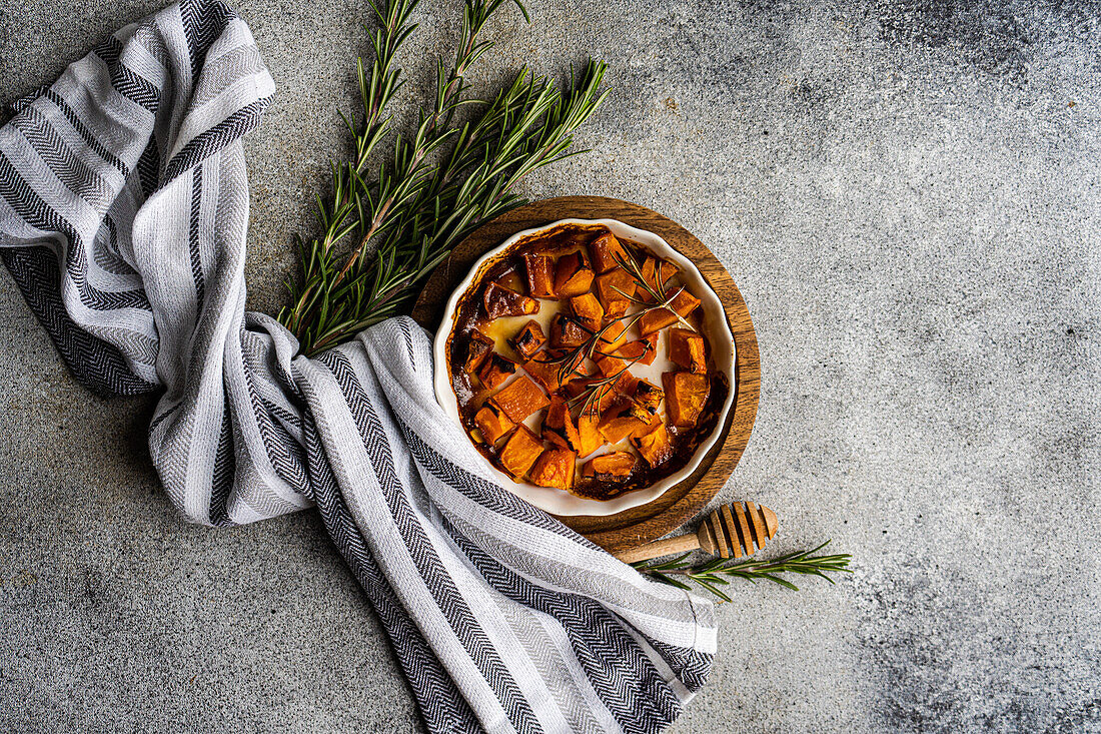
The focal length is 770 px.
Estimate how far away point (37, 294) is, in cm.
46.3
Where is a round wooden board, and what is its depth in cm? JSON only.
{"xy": [744, 369], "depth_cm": 49.7}
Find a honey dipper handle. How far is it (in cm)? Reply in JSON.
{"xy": [660, 548], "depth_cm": 50.4}
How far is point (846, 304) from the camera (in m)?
0.538
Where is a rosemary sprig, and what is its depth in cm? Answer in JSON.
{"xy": [746, 569], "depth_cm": 52.8}
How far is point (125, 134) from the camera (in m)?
0.449
